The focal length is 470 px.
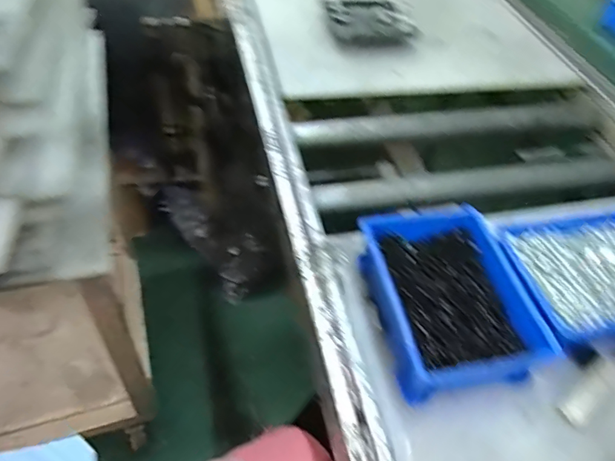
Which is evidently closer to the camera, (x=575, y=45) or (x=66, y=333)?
(x=575, y=45)

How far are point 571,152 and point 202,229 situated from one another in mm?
948

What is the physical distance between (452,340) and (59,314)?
3.375 ft

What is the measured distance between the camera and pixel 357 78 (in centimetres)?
88.9

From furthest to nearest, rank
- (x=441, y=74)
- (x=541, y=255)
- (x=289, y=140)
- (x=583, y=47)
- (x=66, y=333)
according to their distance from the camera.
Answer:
(x=66, y=333) > (x=583, y=47) > (x=441, y=74) > (x=289, y=140) > (x=541, y=255)

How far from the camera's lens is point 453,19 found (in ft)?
3.324

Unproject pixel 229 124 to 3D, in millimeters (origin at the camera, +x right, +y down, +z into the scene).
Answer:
(-203, -273, 1226)

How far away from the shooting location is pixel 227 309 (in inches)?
53.71

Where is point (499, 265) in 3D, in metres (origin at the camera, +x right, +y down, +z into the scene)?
(0.206, 0.037, 0.505)

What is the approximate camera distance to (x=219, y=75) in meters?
1.140

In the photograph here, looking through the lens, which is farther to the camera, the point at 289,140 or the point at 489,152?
the point at 489,152

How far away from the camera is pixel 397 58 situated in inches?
36.08

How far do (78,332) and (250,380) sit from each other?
0.445 meters

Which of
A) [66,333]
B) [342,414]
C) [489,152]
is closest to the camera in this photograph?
[342,414]

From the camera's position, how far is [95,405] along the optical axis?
1.042 m

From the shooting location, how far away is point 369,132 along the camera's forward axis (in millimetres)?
786

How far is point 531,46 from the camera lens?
3.223 feet

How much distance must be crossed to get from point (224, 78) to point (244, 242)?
469 mm

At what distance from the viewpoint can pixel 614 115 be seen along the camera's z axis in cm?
85.5

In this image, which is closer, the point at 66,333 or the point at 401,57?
the point at 401,57

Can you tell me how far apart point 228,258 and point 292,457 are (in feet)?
3.001

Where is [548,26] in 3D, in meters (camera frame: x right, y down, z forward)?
(0.543, -0.459, 1.060)

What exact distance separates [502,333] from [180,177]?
38.11 inches
